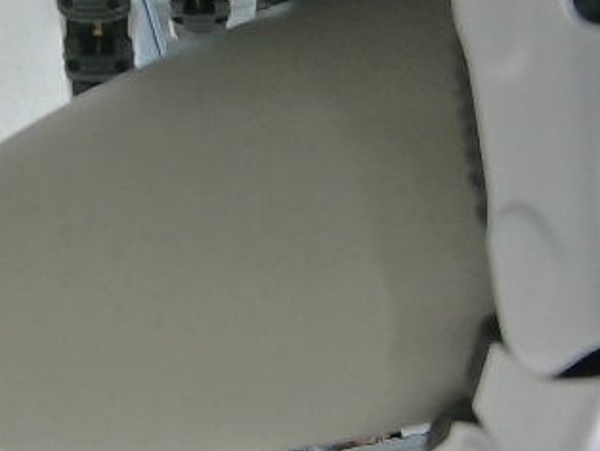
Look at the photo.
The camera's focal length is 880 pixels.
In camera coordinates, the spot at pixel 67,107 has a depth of 12.3 centimetres.
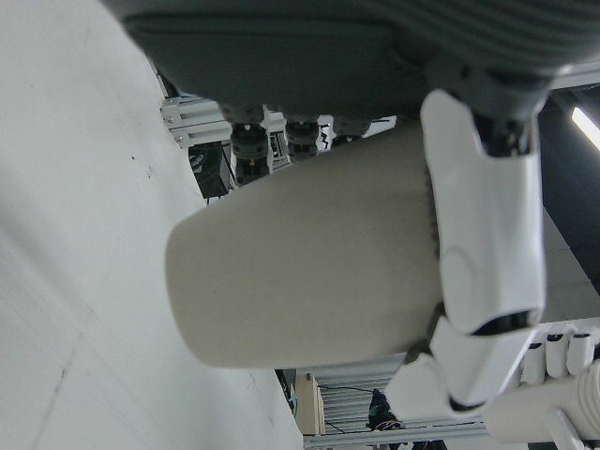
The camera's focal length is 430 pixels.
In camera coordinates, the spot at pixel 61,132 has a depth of 38.4 centimetres.
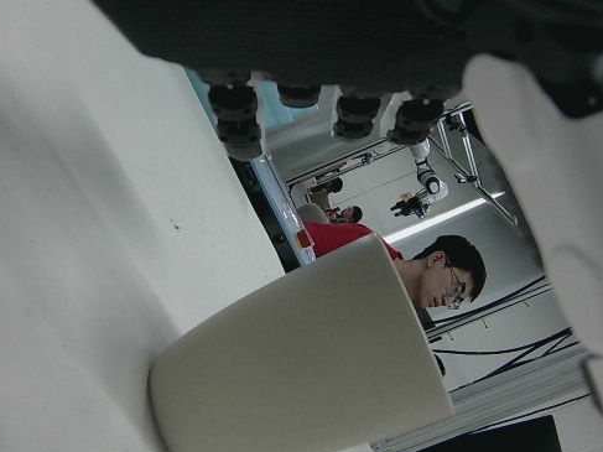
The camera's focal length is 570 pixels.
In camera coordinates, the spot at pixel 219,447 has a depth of 21.0 centimetres.
